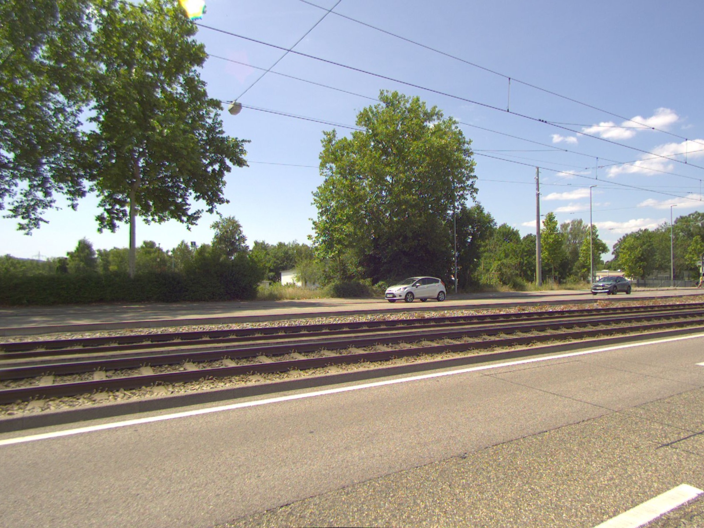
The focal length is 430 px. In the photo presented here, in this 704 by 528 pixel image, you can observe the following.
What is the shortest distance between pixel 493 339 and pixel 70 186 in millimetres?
25404

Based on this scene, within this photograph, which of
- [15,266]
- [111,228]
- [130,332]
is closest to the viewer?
[130,332]

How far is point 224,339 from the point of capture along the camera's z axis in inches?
368

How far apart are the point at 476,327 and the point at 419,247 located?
71.1 feet

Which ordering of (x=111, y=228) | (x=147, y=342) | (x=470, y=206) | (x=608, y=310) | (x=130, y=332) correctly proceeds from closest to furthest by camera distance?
(x=147, y=342)
(x=130, y=332)
(x=608, y=310)
(x=111, y=228)
(x=470, y=206)

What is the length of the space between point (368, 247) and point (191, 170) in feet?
43.3

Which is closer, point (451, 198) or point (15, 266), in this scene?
point (15, 266)

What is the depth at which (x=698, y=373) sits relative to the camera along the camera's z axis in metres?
6.42

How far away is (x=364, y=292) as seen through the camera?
30.6 meters

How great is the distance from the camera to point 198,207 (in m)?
26.8

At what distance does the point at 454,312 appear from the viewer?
16084mm

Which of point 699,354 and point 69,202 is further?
point 69,202

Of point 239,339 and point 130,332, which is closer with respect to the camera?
point 239,339

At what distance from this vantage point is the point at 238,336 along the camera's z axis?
961cm

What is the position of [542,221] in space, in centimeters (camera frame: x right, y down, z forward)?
(2130, -462, 4899)

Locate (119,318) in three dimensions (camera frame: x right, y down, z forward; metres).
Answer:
(-6.82, 1.53, 12.56)

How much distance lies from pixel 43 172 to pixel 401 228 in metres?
22.4

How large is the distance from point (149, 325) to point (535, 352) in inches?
361

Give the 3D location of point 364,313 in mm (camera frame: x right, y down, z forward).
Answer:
(421, 1577, 14433)

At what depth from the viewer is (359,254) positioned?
36005mm

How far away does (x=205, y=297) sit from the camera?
24511 millimetres

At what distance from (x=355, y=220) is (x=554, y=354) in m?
24.0

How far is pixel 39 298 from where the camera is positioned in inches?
790
